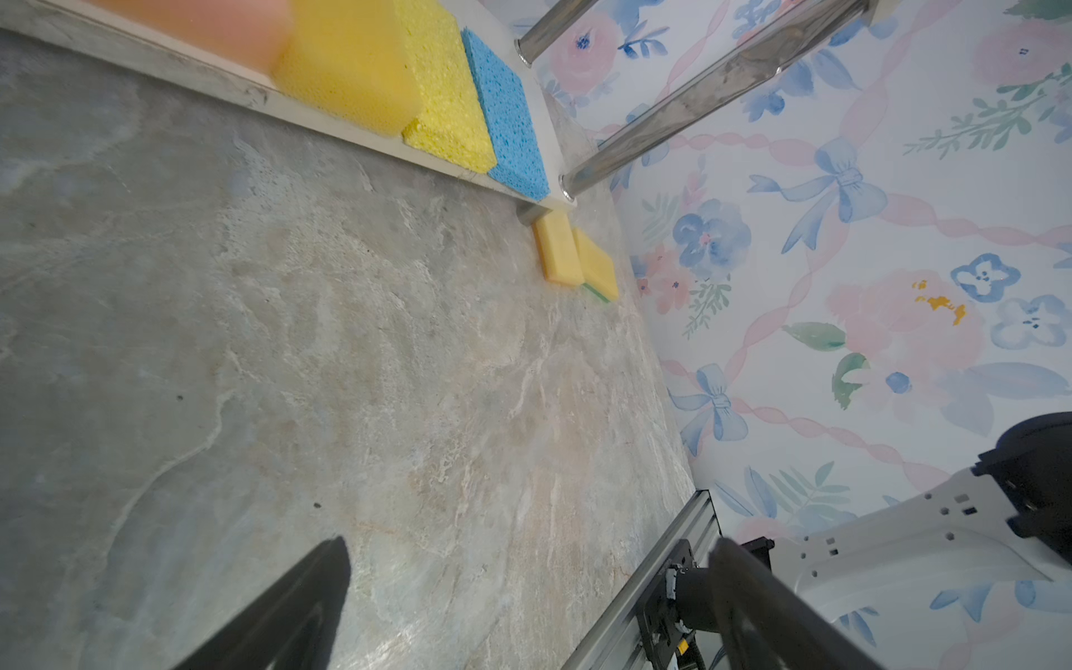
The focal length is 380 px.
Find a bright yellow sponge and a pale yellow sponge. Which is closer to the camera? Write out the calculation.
Bright yellow sponge: pixel (556, 247), depth: about 47.2 cm
Pale yellow sponge: pixel (344, 68), depth: about 17.9 cm
Depths: 17.9 < 47.2
Answer: pale yellow sponge
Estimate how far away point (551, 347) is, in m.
0.434
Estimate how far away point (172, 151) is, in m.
0.194
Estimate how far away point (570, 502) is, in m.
0.380
